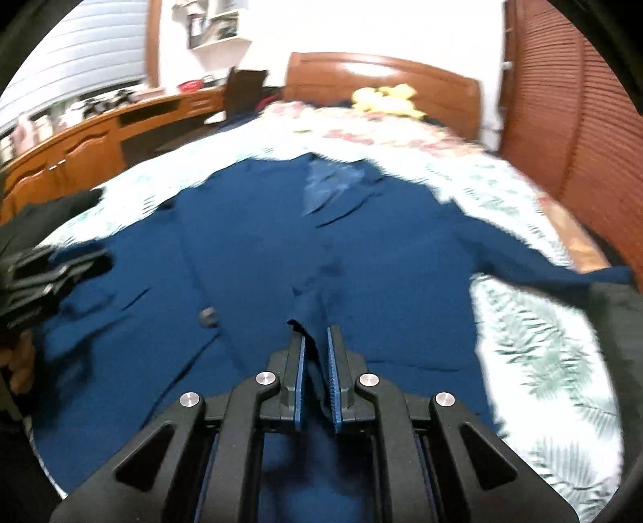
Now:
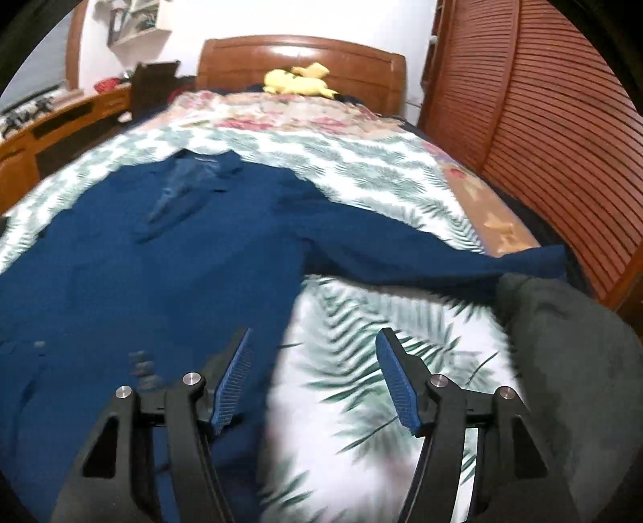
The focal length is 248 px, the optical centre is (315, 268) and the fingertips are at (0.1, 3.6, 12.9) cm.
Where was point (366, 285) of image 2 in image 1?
[511, 284]
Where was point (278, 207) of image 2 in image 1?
[437, 216]
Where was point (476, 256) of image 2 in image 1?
[569, 271]
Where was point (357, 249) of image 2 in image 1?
[508, 257]
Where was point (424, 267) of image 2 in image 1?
[544, 274]
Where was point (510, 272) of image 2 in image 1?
[598, 281]
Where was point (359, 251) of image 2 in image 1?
[506, 257]
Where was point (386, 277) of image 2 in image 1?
[523, 279]
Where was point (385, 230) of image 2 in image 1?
[516, 244]
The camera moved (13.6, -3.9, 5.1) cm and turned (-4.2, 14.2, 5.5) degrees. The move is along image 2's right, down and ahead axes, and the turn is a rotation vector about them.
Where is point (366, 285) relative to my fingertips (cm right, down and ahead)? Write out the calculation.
Same point in image 1: (511, 284)
Lens distortion: too large to triangulate
Estimated depth ≈ 26.1 cm
Right of the camera ≈ 5.5 cm
Down from the camera ≈ 1.9 cm
Offset = (right, down, depth) − fingertips = (5.5, 1.9, 26.1) − (0.1, 3.6, 12.9) = (5.4, -1.7, 13.2) cm
Between the fingers? no
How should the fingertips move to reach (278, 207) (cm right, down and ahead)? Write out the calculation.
Same point in image 1: (437, 216)
Lens distortion: too large to triangulate
Estimated depth ≈ 31.3 cm
Right of the camera ≈ -4.8 cm
Down from the camera ≈ -7.9 cm
Offset = (right, down, depth) − fingertips = (-4.8, -7.9, 31.3) − (0.1, 3.6, 12.9) = (-4.9, -11.5, 18.4) cm
Between the fingers? no
